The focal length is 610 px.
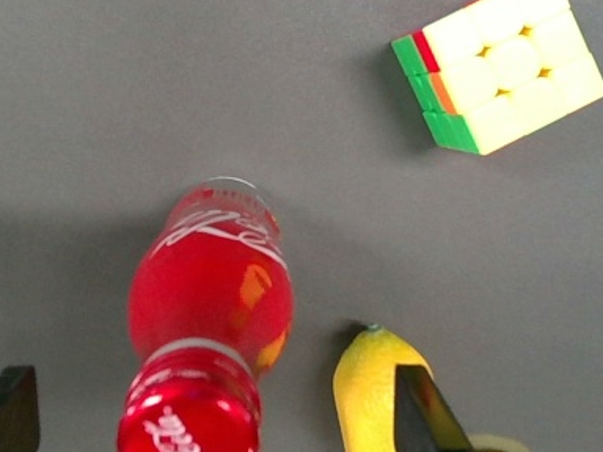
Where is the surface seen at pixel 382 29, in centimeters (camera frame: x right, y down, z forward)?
(3.8, -9.4, 28.6)

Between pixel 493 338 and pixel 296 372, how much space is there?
10.3cm

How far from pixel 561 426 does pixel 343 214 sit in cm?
16.4

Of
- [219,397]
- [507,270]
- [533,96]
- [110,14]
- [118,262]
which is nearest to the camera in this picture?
[219,397]

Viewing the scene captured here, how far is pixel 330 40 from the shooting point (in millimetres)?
284

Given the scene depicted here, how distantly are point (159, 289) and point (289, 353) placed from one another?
162mm

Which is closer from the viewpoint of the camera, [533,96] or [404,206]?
[533,96]

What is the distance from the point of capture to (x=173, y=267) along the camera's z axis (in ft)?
0.55

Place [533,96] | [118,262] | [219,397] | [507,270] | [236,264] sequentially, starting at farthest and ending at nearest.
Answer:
1. [507,270]
2. [118,262]
3. [533,96]
4. [236,264]
5. [219,397]

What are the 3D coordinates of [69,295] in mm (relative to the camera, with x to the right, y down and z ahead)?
(-115, 35, 297)

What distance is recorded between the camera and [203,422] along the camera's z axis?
0.11 m

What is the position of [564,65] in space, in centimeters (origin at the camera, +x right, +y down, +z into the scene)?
(10.5, -6.5, 24.5)

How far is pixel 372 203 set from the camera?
30.3 cm

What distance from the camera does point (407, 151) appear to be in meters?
0.30

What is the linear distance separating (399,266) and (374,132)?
0.224ft

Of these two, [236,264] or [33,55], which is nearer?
[236,264]

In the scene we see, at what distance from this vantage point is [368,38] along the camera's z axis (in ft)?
0.94

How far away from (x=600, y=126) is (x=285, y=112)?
156 mm

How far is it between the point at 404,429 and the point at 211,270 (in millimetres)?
65

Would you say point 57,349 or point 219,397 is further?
point 57,349

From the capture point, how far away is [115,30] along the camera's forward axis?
272mm

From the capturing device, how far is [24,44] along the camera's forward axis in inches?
10.58

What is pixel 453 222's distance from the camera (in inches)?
12.19
